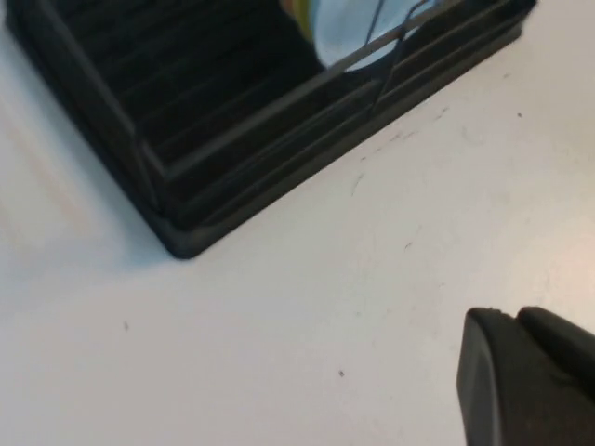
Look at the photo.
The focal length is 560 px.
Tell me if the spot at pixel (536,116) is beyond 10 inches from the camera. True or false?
true
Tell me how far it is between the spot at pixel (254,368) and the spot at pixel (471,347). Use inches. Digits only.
13.3
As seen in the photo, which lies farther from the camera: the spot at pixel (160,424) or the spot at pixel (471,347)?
spot at pixel (160,424)
